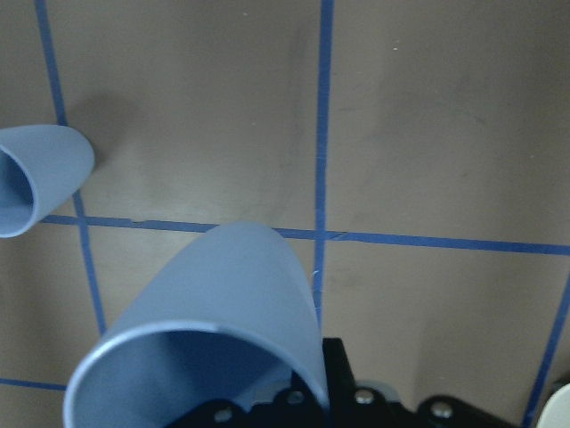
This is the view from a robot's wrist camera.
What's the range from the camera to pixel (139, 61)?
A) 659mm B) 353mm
B
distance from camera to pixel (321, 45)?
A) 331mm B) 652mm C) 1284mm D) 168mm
A
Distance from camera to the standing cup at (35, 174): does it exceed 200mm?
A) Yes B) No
A
